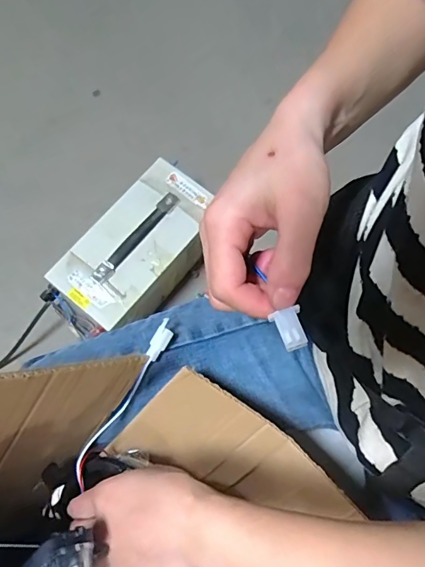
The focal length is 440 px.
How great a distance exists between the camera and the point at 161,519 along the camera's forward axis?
0.245 meters

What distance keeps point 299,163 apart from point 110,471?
0.261m

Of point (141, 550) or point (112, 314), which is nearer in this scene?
point (141, 550)

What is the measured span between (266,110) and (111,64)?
87.2cm

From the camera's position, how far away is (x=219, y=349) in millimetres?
401

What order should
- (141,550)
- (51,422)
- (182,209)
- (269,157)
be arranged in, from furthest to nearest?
(182,209) → (51,422) → (141,550) → (269,157)

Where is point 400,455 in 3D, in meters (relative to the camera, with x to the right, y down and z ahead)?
(0.142, 0.134, 0.346)

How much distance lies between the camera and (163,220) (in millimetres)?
757

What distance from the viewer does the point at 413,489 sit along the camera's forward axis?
1.143 ft

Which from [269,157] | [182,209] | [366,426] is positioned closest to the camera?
[269,157]

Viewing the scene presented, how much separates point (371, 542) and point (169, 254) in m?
0.581

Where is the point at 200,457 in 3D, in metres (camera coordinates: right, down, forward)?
(-0.013, 0.160, 0.393)

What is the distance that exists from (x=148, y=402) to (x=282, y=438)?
11.9 cm

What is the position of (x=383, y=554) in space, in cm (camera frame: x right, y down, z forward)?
(7.7, 12.5, 20.2)

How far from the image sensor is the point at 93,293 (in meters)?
0.703

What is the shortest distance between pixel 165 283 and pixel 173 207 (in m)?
0.132

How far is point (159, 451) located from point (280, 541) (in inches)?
7.56

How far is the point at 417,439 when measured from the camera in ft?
1.089

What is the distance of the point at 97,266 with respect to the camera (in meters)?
0.716

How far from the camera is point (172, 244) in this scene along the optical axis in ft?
2.450

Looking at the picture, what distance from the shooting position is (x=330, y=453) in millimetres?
546

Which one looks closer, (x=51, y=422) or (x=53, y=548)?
(x=53, y=548)

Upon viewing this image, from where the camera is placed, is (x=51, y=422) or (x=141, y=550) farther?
(x=51, y=422)
